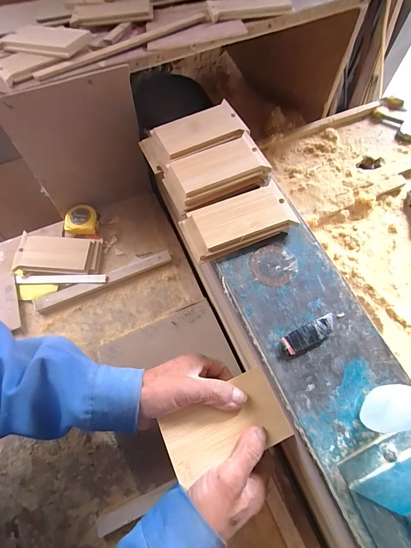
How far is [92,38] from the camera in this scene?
41.8cm

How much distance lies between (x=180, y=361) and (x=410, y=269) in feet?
1.377

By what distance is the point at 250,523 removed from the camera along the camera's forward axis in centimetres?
38.3

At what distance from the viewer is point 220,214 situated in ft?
1.220

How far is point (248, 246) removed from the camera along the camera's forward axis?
1.220ft

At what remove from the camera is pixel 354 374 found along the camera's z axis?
1.019 feet

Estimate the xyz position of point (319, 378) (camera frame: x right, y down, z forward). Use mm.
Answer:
(116, 107, 309)

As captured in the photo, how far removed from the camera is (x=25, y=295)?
0.503 m

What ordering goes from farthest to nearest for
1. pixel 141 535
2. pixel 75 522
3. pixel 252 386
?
1. pixel 75 522
2. pixel 252 386
3. pixel 141 535

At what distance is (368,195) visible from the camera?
21.88 inches

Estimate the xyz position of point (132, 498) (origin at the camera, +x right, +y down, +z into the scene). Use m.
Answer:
(-0.094, 0.289, 0.387)

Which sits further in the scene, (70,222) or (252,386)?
(70,222)

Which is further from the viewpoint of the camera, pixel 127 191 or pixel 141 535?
pixel 127 191

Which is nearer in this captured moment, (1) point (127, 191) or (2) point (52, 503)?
(2) point (52, 503)

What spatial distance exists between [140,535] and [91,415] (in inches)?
4.45

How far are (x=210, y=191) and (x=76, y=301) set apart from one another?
29.1cm

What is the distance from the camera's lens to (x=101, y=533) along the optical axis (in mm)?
363

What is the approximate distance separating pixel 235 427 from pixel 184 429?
0.181ft

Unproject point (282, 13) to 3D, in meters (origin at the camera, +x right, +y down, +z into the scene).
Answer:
(0.112, -0.381, 0.440)

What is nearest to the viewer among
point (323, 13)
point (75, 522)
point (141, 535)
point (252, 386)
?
point (141, 535)

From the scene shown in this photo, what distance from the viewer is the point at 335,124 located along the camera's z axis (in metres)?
0.647

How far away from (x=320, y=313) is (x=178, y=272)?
260 millimetres

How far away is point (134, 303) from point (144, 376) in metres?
0.190
